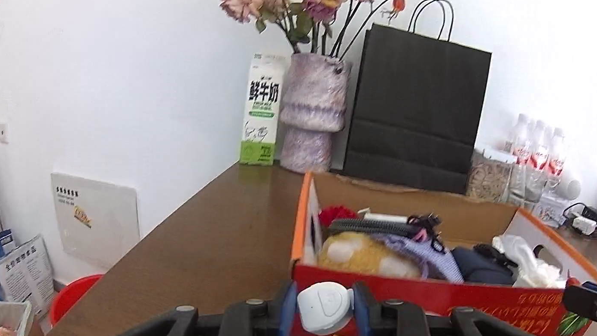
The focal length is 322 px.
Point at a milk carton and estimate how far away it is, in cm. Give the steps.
Position in the image: (260, 111)
Opposite edges: (244, 108), (279, 112)
Apparent size = √((279 − 244)² + (112 − 108)²) = 35 px
Physical size ≈ 7.2 cm
Depth = focal length × physical size / apparent size = 322 × 7.2 / 35 = 66.2 cm
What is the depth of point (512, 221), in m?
0.44
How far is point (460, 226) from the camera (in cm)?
44.6
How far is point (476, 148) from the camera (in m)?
0.60
